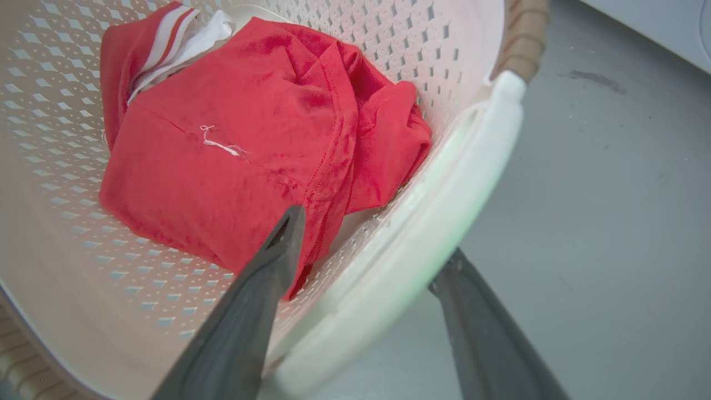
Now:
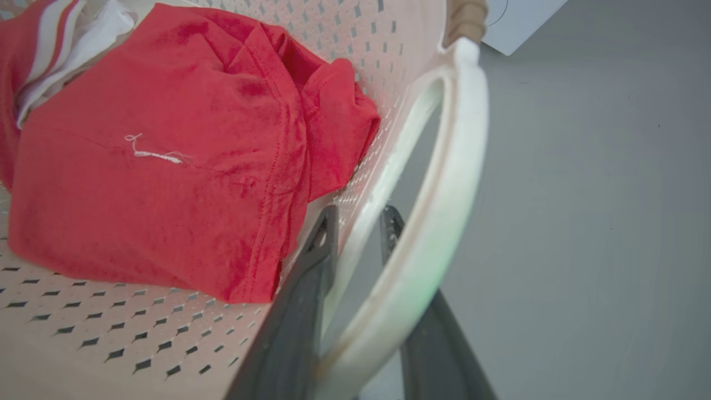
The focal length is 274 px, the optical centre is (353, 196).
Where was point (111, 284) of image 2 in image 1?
[166, 247]
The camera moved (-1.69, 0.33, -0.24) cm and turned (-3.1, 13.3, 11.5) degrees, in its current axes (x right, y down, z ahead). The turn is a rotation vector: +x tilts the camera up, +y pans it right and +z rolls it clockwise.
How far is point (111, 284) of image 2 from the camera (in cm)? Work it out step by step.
In image 1: (166, 247)
Lens distortion: too large to triangulate
Depth ≈ 15.9 cm
